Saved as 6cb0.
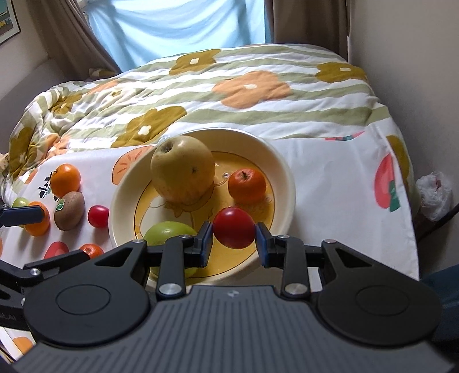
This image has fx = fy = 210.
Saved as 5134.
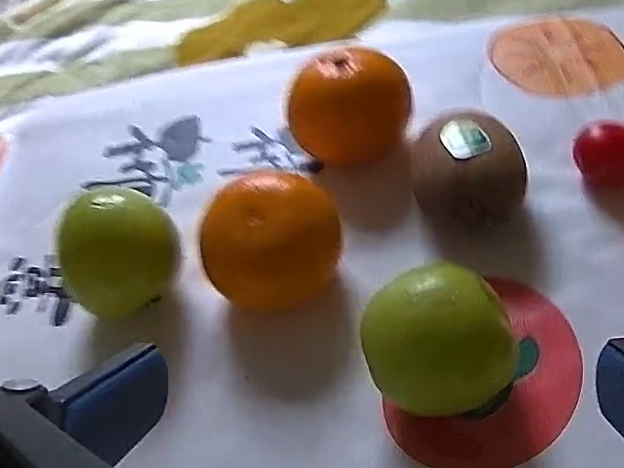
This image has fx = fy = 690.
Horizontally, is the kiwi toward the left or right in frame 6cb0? left
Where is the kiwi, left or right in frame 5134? right
